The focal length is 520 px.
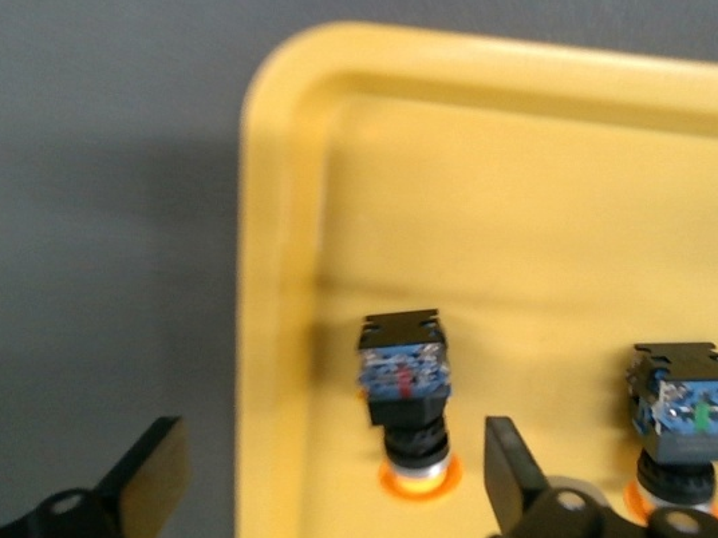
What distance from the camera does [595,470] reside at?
0.25m

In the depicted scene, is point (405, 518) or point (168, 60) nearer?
point (168, 60)

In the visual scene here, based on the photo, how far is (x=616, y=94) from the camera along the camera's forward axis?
0.16 metres

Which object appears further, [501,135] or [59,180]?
[59,180]

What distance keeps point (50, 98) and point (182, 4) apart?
2.74 inches

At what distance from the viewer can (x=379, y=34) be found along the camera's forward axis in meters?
0.16

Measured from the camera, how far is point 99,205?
224 millimetres

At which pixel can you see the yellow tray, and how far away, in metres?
(529, 198), 0.202 metres

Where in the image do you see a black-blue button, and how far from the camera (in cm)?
[405,386], 20.7 cm

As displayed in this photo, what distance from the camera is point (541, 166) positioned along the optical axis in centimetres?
19.7

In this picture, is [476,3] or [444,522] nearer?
[476,3]

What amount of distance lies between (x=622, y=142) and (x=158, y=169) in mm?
184

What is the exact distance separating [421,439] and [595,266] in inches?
3.95

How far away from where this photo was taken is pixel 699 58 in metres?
0.18

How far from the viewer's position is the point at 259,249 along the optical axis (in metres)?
0.19

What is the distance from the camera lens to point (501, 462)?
13.0 centimetres

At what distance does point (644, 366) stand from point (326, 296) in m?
0.14

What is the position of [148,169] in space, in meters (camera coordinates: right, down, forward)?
(-0.088, -0.042, 0.215)

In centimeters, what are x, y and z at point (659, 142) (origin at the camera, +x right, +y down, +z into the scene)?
(11.2, -4.7, 19.0)
